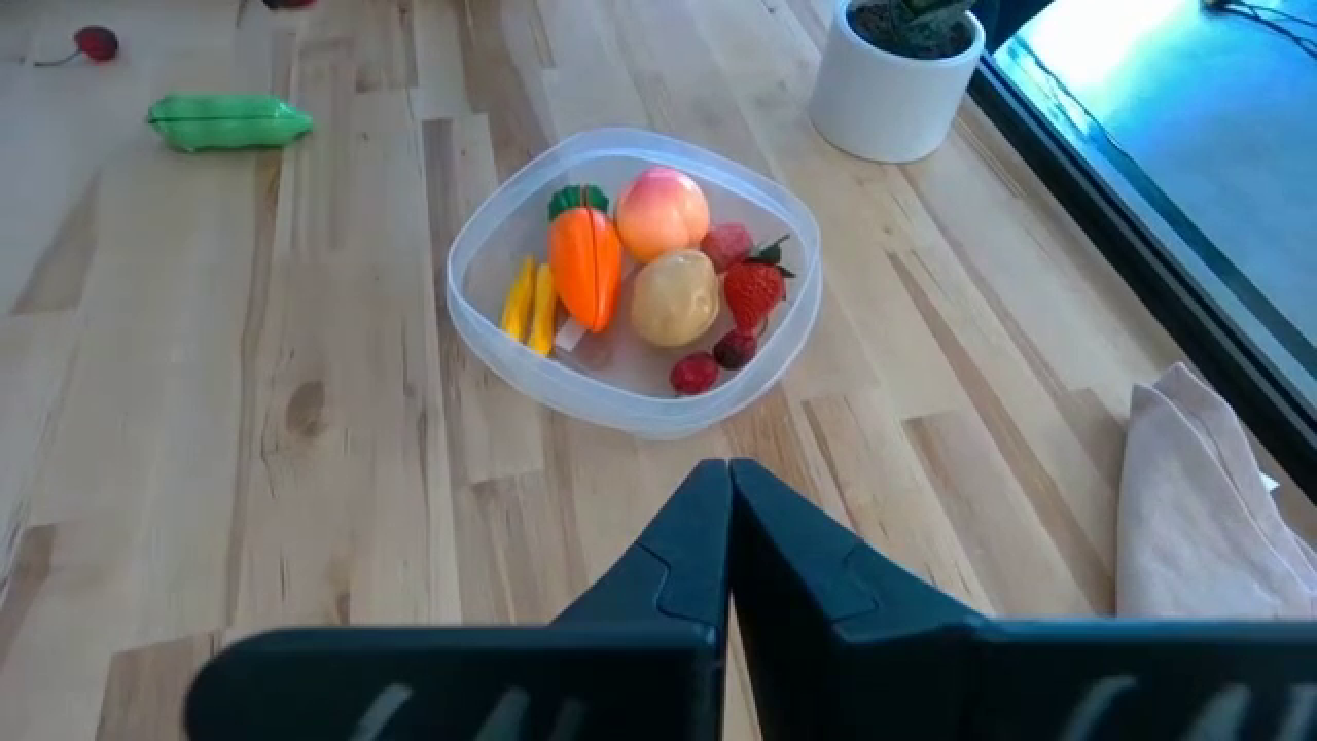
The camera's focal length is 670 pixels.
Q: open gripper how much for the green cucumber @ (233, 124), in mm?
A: 34
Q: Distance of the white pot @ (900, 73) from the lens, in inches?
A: 17.3
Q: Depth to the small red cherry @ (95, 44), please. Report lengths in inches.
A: 18.6
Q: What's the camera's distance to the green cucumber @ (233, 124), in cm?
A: 41.8
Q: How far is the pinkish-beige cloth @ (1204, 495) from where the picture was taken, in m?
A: 0.323
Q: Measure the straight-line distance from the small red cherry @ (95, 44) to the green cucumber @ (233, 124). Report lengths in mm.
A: 164
